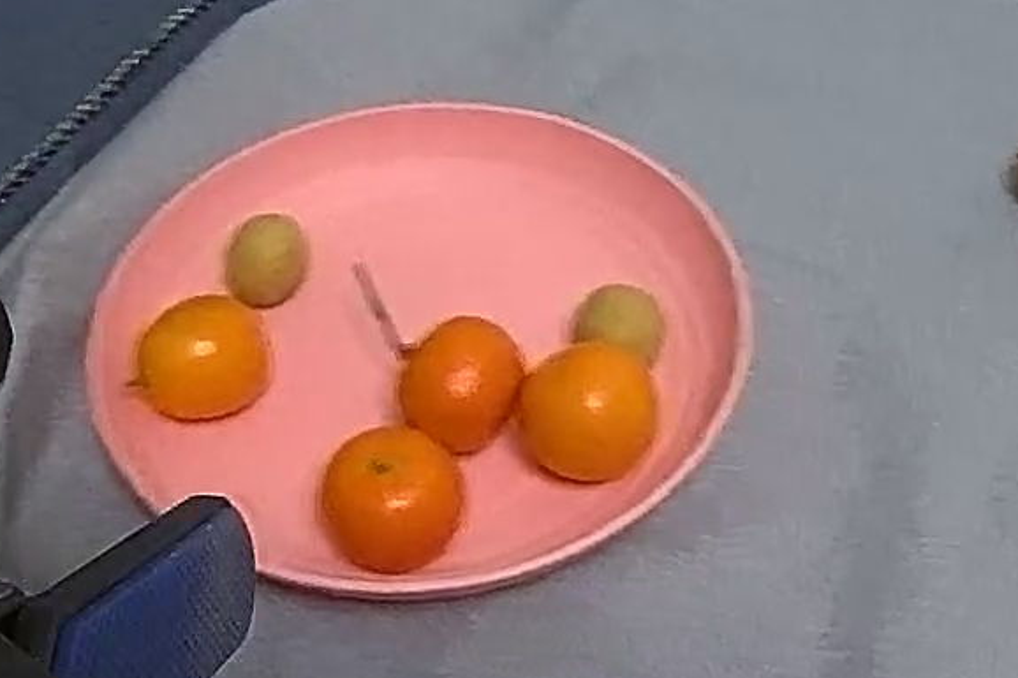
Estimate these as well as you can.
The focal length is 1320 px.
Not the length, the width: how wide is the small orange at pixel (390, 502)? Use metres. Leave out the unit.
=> 0.039
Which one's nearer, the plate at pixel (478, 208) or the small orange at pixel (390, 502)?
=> small orange
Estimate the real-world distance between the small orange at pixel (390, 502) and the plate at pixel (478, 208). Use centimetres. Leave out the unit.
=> 14.0
